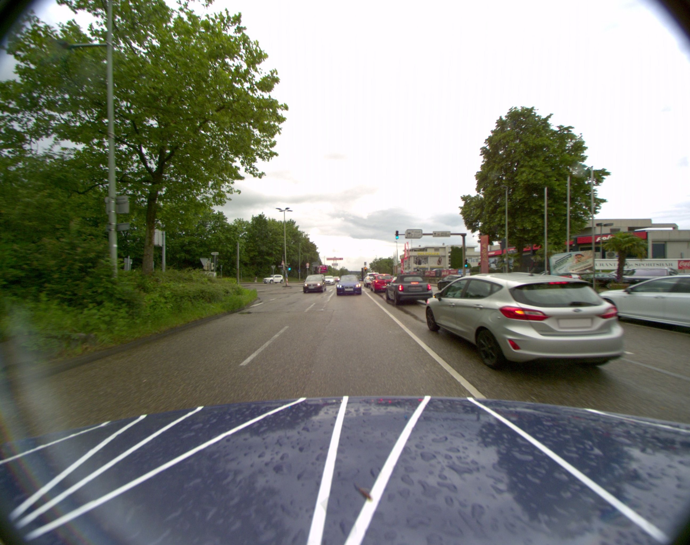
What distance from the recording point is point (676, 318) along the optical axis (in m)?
5.91

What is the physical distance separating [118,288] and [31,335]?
70.9 inches

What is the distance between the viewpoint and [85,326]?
5.25 meters

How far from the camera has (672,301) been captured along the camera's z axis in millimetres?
6057

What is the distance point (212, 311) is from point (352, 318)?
5.64 metres

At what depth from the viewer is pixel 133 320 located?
6.28 metres

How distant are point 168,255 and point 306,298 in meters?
34.4

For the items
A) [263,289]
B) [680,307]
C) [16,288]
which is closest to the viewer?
[16,288]

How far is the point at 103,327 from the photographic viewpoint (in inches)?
208

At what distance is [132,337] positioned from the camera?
5.97 metres

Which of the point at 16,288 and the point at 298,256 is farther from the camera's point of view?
the point at 298,256

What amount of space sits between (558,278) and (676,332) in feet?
49.8

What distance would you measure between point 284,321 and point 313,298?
795 centimetres

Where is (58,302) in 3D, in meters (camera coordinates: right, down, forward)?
(-6.47, 0.63, 5.46)

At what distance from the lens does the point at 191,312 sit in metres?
8.65

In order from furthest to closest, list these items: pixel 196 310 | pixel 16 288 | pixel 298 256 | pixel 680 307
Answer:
pixel 298 256 → pixel 196 310 → pixel 680 307 → pixel 16 288

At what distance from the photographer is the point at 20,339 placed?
417 centimetres

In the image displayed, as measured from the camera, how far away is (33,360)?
430 cm

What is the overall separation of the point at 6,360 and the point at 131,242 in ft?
132

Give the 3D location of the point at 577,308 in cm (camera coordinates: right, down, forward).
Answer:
(349, 49, 366)

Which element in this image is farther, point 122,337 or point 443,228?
point 443,228

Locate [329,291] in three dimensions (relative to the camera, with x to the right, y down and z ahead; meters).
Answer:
(-1.57, 1.54, 22.63)

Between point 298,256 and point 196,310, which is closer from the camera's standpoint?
point 196,310
